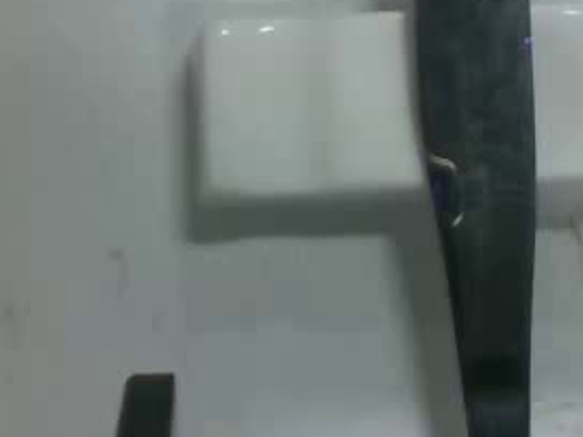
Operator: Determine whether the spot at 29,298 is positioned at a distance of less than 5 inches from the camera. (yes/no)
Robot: no
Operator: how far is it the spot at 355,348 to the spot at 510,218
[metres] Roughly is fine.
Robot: about 0.04 metres
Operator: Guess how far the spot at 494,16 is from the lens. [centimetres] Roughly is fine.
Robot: about 20 centimetres
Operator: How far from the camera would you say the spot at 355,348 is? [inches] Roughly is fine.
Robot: about 9 inches
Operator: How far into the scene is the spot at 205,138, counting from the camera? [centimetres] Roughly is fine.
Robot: about 21 centimetres
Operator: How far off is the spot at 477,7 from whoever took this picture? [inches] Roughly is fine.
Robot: about 8 inches
